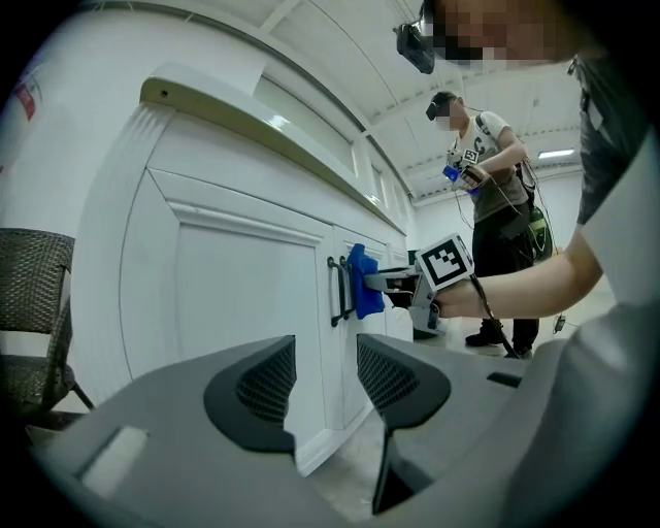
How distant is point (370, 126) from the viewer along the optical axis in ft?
6.210

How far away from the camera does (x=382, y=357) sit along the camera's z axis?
8.3 centimetres

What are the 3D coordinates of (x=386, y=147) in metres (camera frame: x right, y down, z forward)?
(1.057, -2.082, 2.405)

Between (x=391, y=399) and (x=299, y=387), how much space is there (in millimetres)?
182

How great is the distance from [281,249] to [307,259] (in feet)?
0.170

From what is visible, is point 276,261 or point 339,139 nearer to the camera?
point 276,261

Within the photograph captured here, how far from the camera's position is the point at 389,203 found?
279.6cm

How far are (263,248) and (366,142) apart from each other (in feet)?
9.240

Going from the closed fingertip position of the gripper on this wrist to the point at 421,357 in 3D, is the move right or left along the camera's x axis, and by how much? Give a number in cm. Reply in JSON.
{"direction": "right", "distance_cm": 4.1}

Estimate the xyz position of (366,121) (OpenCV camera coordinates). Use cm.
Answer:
(55.6, -205.9, 180.2)

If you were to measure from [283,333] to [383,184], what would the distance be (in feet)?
10.952

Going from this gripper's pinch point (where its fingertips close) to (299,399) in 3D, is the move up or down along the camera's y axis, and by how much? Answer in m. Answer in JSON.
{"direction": "down", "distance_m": 0.158}

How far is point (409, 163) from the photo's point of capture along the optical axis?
292.6cm

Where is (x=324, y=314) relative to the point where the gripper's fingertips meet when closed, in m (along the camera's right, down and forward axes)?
(-0.016, 0.037, 0.146)

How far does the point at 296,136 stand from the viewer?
0.679 ft

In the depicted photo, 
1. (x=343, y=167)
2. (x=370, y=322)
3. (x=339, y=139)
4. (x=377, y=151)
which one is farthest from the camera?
(x=377, y=151)

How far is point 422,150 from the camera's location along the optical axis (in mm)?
2492

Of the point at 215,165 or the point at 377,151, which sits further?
the point at 377,151

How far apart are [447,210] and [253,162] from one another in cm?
504.0

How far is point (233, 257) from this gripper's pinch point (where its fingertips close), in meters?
0.137

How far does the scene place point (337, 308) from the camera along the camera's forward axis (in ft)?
0.920

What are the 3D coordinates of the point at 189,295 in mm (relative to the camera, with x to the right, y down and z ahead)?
(-133, 33, 117)

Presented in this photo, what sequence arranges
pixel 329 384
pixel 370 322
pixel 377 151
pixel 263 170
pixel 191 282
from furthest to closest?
1. pixel 377 151
2. pixel 370 322
3. pixel 329 384
4. pixel 263 170
5. pixel 191 282

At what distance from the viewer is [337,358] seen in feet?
0.867

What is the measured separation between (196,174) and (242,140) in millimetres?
90

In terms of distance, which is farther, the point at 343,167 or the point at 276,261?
the point at 343,167

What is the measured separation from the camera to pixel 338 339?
27.5 centimetres
